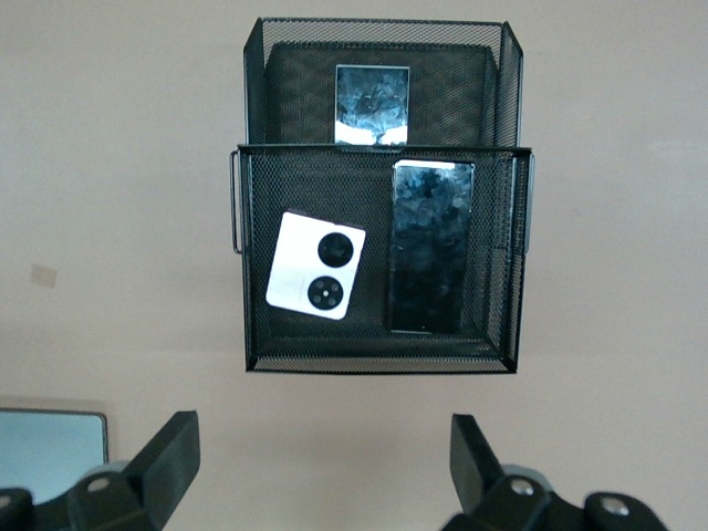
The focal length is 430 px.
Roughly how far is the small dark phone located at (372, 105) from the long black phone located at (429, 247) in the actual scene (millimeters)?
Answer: 160mm
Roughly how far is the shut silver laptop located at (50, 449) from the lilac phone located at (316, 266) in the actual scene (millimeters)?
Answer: 471mm
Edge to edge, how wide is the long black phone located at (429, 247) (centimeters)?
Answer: 7.0cm
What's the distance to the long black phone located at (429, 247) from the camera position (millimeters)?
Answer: 384mm
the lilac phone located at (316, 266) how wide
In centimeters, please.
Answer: 7.4cm
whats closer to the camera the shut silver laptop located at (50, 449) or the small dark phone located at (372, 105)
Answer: the small dark phone
